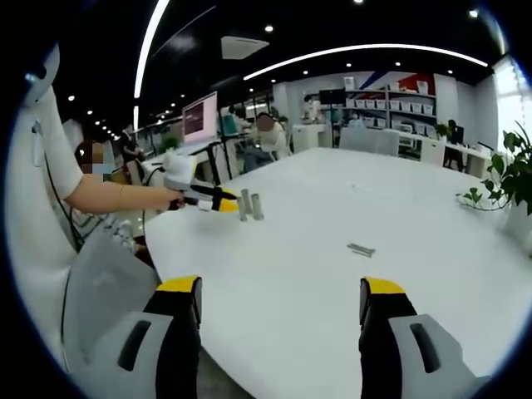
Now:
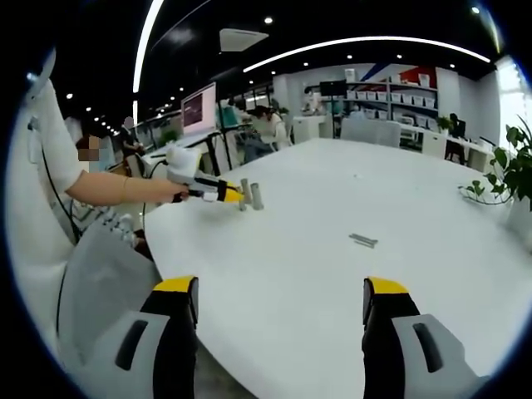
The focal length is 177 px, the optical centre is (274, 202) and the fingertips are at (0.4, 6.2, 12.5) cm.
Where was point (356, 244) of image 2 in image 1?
[355, 254]
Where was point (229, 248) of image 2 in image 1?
[230, 256]
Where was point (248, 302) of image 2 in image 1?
[248, 309]
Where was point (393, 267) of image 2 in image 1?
[391, 273]
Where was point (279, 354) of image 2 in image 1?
[279, 359]
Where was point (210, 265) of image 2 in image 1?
[211, 272]
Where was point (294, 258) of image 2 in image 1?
[293, 268]
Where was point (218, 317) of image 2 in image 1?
[218, 324]
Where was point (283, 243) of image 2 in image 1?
[282, 253]
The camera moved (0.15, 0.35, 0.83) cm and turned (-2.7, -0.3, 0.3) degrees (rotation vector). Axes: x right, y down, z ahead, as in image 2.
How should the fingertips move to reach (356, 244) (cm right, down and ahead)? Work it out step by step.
Same point in image 1: (355, 254)
Lens distortion: too large to triangulate
Depth ~ 28.5 cm
Right of the camera ~ 14.6 cm
Down from the camera ~ 7.6 cm
From the fingertips = (right, down, depth) - fingertips = (14.6, 7.6, 28.5) - (0.4, 6.2, 12.5) = (14.2, 1.4, 16.0) cm
If I closed now, would that point be between the fingertips? no
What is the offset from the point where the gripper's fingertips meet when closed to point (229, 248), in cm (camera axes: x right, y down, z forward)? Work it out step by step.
Same point in image 1: (230, 256)
Lens distortion: small
With the camera's turn undone = (230, 256) rotated by (2.7, 0.3, -0.3) degrees = (232, 247)
Parallax in x = 232 - 229 = 3 px, too small to triangulate
Depth ~ 32.4 cm
Right of the camera ~ -8.6 cm
Down from the camera ~ 8.7 cm
From the fingertips = (right, down, depth) - fingertips = (-8.6, 8.7, 32.4) - (0.4, 6.2, 12.5) = (-9.0, 2.5, 19.9) cm
If I closed now, would that point be between the fingertips? no
